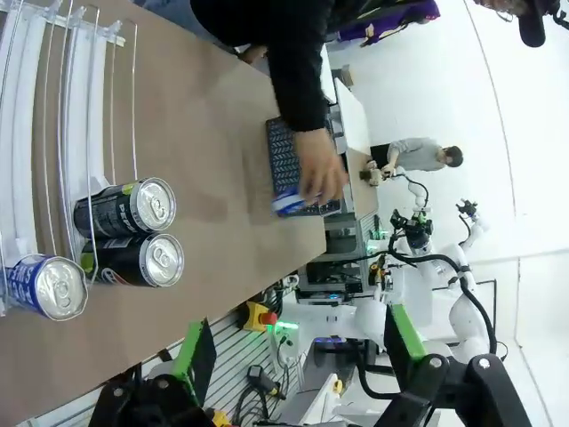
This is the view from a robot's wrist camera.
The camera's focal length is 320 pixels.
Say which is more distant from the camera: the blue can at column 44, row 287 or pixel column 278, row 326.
My answer is pixel column 278, row 326.
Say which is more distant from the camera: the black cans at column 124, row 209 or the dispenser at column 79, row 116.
My answer is the dispenser.
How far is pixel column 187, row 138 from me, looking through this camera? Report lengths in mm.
Looks like 574 millimetres.
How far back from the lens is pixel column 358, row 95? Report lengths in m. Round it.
Estimated at 4.25 metres.
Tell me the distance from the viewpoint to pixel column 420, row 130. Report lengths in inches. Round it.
154 inches or so.
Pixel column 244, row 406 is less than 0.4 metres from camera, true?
no
